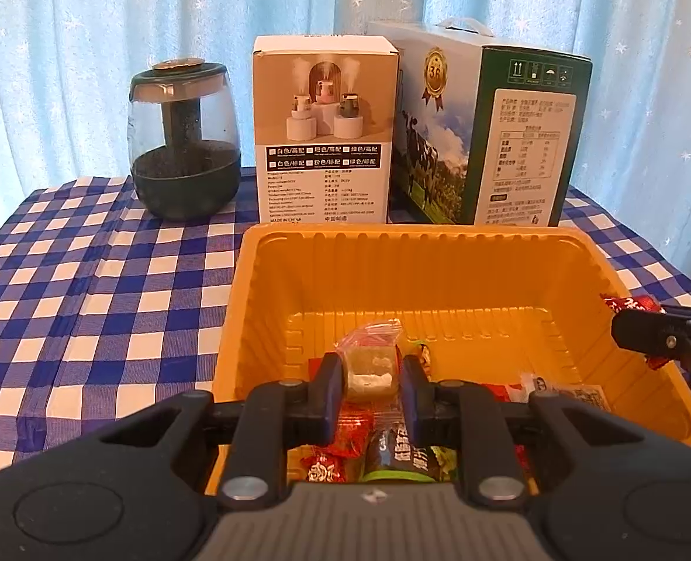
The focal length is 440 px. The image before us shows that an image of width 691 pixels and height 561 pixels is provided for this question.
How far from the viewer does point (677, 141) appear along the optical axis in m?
0.61

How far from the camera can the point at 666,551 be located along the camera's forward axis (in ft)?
0.12

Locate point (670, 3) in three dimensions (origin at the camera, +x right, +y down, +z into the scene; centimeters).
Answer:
(55.0, -46.8, 47.1)

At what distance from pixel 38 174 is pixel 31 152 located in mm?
50

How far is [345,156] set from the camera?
40.3cm

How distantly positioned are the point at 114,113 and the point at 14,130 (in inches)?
10.36

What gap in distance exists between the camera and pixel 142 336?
310mm

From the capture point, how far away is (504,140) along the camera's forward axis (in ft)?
1.10

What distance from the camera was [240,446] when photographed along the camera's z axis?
7.3cm

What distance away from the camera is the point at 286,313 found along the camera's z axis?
32.2 centimetres

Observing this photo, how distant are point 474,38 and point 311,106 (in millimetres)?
158

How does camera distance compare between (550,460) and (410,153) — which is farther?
(410,153)

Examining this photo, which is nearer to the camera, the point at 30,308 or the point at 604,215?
the point at 30,308

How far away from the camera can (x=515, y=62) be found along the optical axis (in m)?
0.29

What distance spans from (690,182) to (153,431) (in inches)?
37.15

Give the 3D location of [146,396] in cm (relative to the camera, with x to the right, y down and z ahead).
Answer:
(-13.4, 7.9, 26.5)

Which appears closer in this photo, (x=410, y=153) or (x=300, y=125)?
(x=300, y=125)

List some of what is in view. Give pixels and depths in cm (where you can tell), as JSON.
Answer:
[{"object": "dark glass humidifier", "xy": [184, 151]}, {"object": "clear-wrapped pale snack", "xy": [369, 370]}, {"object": "orange tray", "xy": [415, 268], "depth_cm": 32.1}, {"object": "green milk carton box", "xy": [491, 128], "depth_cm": 32.6}, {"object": "white product box", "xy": [324, 134], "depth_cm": 38.7}]
